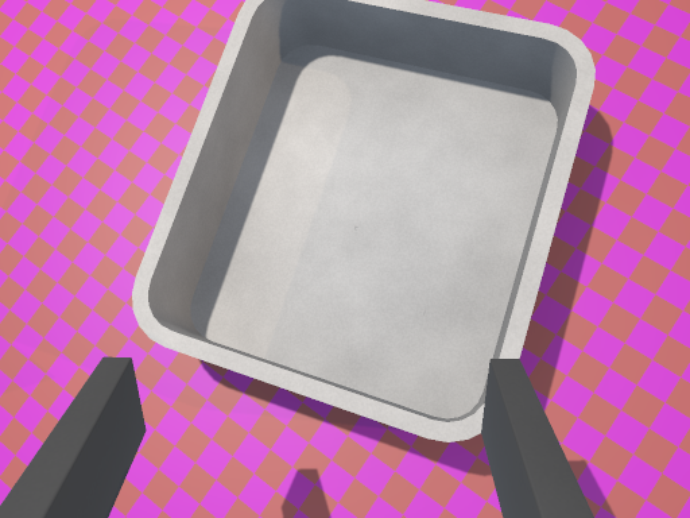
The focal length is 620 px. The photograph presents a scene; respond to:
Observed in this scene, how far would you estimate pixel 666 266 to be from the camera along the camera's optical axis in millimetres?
210

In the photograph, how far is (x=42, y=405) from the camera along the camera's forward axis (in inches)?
9.21

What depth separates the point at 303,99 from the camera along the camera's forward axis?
24.2cm

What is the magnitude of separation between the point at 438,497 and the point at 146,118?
18.5 cm

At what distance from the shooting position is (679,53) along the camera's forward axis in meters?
0.225

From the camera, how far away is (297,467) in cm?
21.4

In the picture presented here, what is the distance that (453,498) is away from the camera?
204mm

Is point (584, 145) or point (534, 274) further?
point (584, 145)

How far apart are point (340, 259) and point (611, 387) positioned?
10.2cm

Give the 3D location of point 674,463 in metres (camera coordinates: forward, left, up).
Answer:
(0.196, -0.105, -0.065)

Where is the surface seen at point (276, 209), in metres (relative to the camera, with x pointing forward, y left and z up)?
(0.233, 0.026, 0.019)

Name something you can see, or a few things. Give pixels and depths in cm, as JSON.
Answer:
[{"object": "tray", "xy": [369, 204], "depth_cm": 22.8}]

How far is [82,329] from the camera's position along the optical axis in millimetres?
238

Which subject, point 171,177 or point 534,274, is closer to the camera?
point 534,274

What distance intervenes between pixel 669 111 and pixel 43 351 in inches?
9.86

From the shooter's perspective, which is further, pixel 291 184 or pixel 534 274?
pixel 291 184

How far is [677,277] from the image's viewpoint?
20.8cm

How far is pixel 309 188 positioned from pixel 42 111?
12.5 cm
